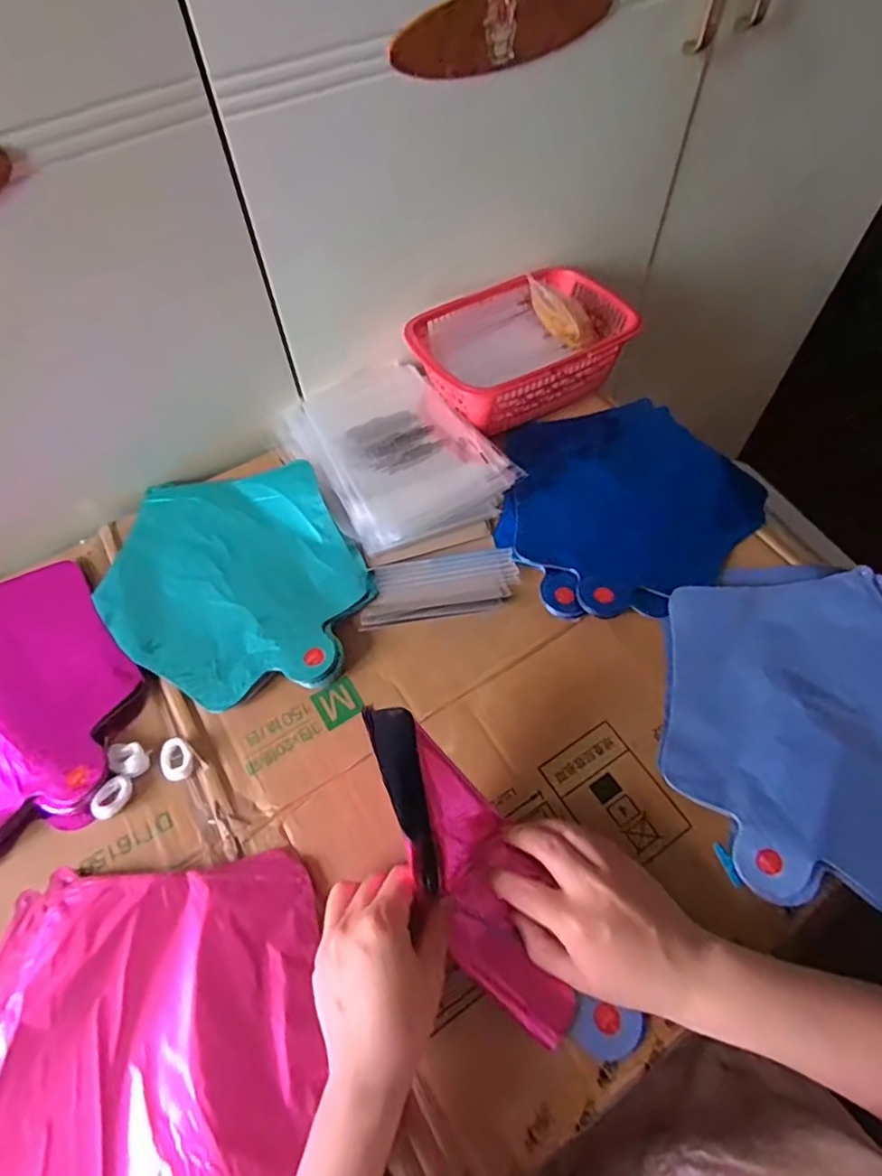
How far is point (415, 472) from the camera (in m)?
0.557
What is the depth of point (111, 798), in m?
0.415
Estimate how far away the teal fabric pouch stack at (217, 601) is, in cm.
50.6
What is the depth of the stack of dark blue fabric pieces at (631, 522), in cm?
54.5
